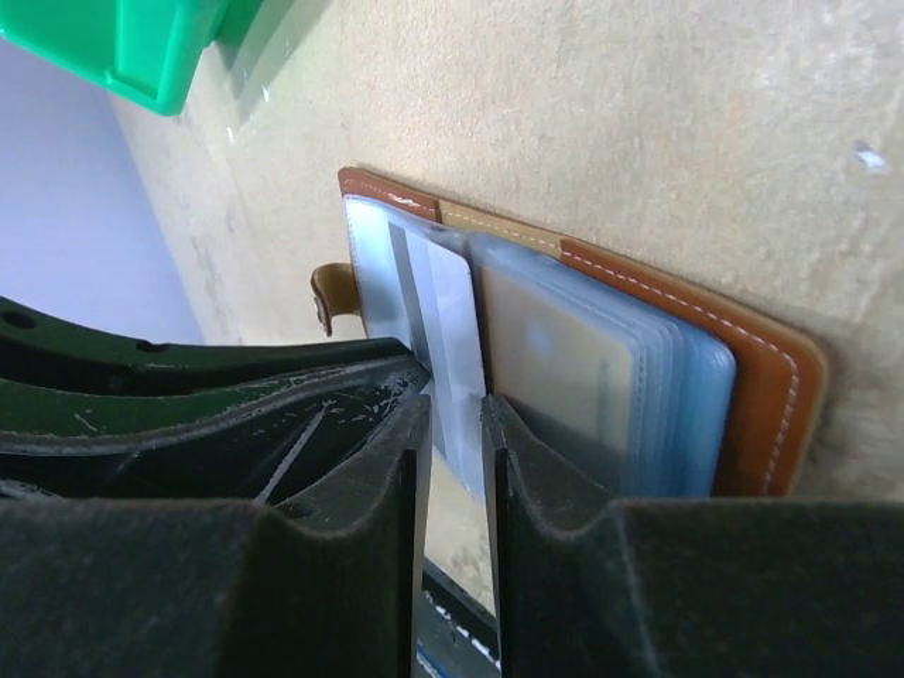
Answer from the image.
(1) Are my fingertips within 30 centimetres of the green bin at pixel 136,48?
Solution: yes
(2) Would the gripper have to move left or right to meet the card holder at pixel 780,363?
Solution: right
